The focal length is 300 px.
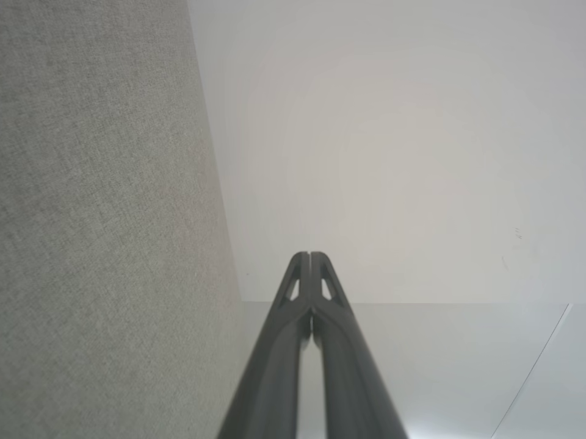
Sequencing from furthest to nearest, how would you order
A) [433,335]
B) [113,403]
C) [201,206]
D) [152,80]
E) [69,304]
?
1. [433,335]
2. [201,206]
3. [152,80]
4. [113,403]
5. [69,304]

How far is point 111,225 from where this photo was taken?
19.4 centimetres

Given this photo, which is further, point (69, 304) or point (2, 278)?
point (69, 304)

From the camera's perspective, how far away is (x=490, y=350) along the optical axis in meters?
0.81

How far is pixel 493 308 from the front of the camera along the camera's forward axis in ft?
2.42

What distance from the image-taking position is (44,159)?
14.8 centimetres

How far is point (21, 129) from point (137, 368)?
17.3cm

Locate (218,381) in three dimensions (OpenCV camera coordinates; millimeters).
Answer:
(-96, 212, 400)

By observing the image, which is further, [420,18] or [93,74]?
[420,18]

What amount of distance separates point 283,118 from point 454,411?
3.506 ft

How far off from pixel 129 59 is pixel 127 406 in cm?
24.3

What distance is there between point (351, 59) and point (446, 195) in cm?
34.9

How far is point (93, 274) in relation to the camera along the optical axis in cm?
18.1

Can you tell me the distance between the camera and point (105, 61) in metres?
0.19

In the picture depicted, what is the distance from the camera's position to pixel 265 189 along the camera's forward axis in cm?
69.1

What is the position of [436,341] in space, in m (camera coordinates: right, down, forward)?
(0.404, 0.346, 0.821)

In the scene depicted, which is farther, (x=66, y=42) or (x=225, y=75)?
(x=225, y=75)

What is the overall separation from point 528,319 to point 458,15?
754 millimetres

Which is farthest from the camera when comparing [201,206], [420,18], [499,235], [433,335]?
[433,335]

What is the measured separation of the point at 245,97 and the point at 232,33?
11.3 cm

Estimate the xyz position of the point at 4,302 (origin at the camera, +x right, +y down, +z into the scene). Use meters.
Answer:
(-0.125, 0.036, 0.132)

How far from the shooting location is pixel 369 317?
0.82 metres

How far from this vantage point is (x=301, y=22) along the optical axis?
523 mm
